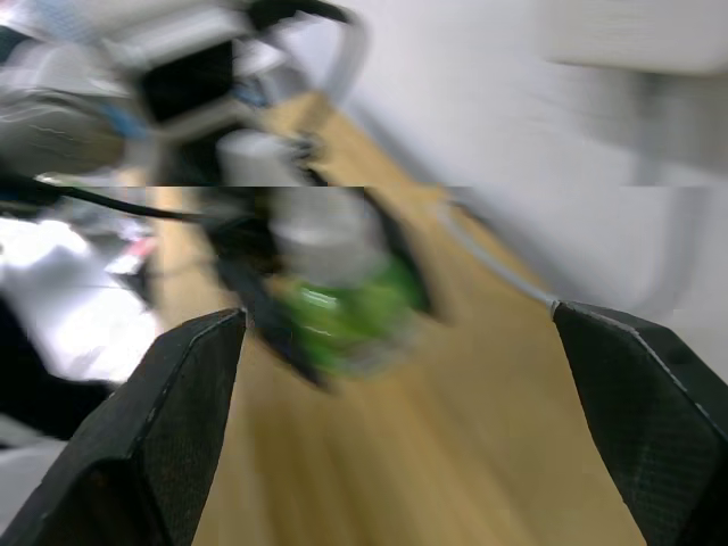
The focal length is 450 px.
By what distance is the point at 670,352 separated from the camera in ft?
0.23

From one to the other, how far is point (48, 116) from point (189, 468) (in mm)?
251

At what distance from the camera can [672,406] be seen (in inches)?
2.52

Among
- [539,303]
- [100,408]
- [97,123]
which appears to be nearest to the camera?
[100,408]

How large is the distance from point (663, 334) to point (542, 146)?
34.4 cm

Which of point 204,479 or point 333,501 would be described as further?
point 333,501

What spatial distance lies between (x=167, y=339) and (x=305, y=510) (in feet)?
0.76

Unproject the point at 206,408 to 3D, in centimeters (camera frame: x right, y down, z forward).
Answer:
(-2.7, 2.3, 7.6)

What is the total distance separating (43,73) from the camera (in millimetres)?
233

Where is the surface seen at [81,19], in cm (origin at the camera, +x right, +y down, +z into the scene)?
(-9.7, -8.8, 14.9)

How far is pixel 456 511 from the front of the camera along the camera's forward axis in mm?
252

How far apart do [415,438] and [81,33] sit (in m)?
0.27

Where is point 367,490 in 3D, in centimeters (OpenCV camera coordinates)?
(0.2, 13.2, 27.0)

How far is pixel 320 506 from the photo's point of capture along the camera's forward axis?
0.880ft

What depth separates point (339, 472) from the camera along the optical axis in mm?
280

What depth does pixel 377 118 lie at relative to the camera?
582mm

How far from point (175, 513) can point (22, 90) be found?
10.40 inches

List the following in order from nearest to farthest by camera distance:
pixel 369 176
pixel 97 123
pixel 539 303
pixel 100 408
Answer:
1. pixel 100 408
2. pixel 97 123
3. pixel 539 303
4. pixel 369 176

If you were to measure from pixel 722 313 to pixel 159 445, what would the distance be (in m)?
0.32

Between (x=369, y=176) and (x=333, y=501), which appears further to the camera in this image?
(x=369, y=176)

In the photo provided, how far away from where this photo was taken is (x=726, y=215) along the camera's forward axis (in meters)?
0.24

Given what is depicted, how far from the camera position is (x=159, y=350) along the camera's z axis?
0.247 ft
